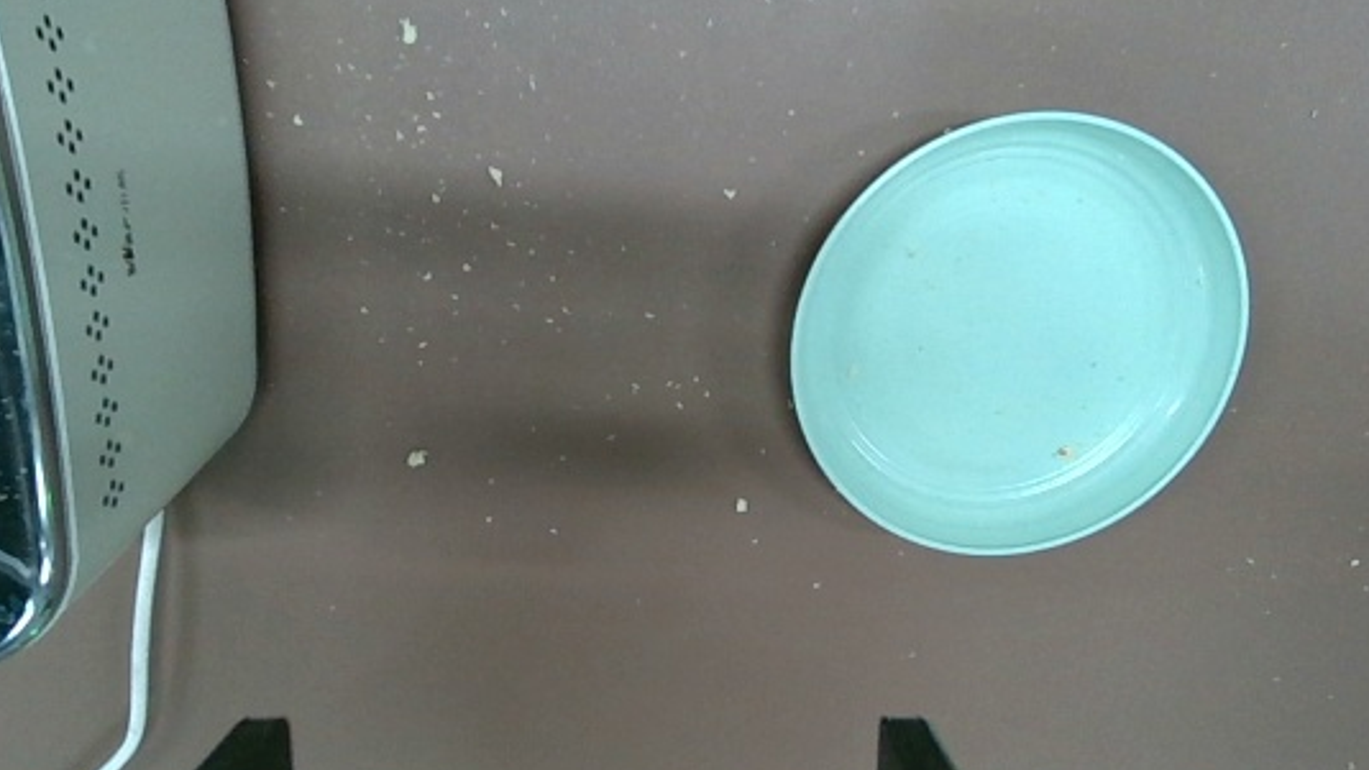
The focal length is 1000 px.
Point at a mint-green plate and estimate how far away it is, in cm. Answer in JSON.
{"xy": [1027, 308], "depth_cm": 43.8}
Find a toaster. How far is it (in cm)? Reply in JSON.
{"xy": [42, 277], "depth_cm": 25.0}
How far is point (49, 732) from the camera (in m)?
0.490
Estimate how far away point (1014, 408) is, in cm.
45.3
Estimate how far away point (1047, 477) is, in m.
0.464
